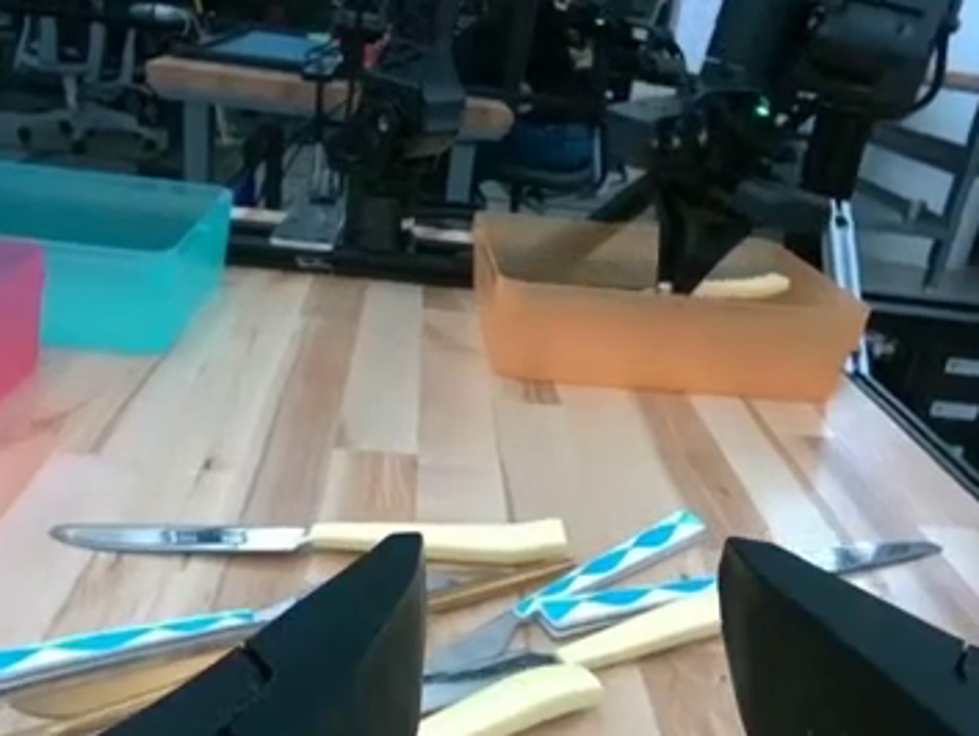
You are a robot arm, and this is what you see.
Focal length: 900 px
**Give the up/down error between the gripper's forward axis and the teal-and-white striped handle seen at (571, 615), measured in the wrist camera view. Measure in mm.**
down by 133 millimeters

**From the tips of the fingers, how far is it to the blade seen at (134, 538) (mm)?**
about 304 millimeters

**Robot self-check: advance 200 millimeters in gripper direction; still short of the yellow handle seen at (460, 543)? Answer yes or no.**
yes

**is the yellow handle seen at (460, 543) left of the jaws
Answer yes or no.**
yes

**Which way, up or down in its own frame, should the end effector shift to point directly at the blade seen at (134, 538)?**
down

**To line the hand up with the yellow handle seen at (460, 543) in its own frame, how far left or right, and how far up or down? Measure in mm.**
left by 24 millimeters, then down by 126 millimeters

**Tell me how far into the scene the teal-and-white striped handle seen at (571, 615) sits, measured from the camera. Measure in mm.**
about 344 millimeters

